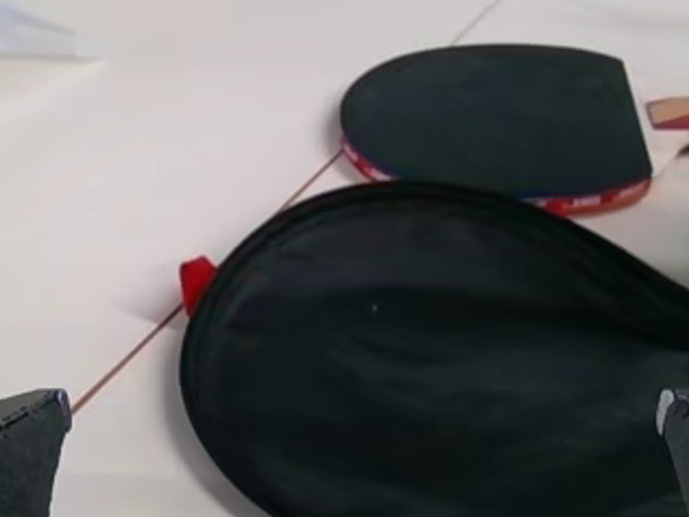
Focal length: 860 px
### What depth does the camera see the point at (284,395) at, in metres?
About 0.286 metres from the camera.

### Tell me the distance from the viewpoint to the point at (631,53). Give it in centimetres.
Looks like 51.5 centimetres.

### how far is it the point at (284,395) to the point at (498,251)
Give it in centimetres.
I get 11.1 centimetres.

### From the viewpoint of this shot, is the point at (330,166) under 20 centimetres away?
No.

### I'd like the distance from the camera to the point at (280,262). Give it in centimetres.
Maybe 33.8 centimetres.

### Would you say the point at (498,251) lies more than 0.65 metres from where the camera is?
No.

